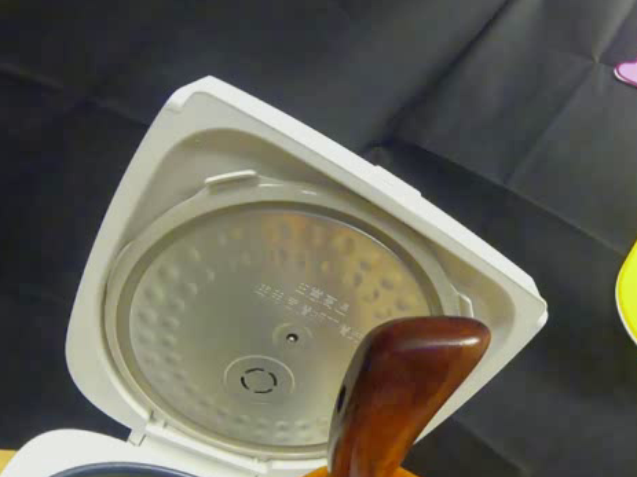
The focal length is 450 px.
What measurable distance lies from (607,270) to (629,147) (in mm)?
269

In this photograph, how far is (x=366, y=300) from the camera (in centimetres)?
22.4

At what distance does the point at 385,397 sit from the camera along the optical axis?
3.36 inches

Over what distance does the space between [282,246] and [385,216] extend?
0.052m

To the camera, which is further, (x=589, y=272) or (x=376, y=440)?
(x=589, y=272)

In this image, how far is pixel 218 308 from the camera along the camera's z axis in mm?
224

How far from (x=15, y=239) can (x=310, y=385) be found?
77.9 centimetres

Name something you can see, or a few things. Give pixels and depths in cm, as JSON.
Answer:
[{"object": "brown wooden spoon", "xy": [394, 396], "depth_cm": 8.5}]

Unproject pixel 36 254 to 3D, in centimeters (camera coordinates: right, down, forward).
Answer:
(-57.5, 2.2, 76.6)

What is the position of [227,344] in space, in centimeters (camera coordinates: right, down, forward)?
(-5.0, 6.5, 23.1)

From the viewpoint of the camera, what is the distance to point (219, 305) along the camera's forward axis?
0.224m

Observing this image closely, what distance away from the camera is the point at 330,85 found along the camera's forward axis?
867mm

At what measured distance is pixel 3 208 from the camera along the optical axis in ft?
2.260

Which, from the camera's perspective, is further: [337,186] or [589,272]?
[589,272]

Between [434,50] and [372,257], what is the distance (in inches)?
36.28

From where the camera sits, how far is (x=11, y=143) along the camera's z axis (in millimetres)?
643

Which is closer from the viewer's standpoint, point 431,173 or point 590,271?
point 590,271

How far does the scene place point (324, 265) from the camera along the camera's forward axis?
0.711 feet
